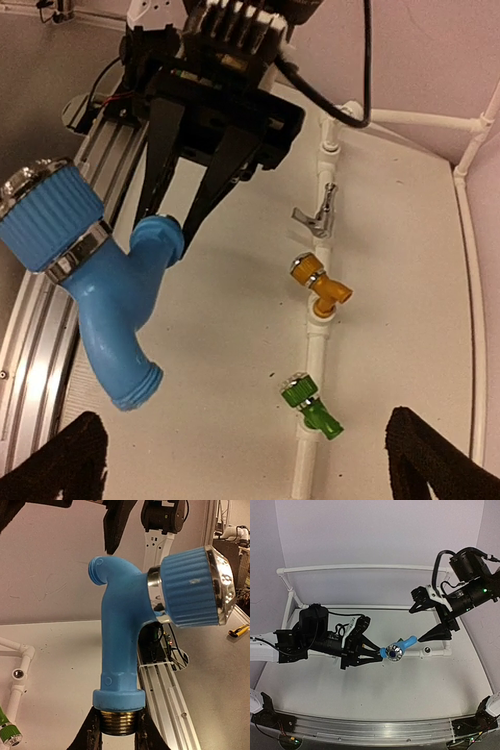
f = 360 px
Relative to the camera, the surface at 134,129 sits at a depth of fifty-five centimetres.
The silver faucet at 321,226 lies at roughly fifty centimetres from the camera.
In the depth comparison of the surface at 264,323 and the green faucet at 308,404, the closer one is the green faucet at 308,404.
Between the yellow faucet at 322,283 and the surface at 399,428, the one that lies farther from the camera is the yellow faucet at 322,283.
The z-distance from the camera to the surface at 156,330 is forty-six centimetres.
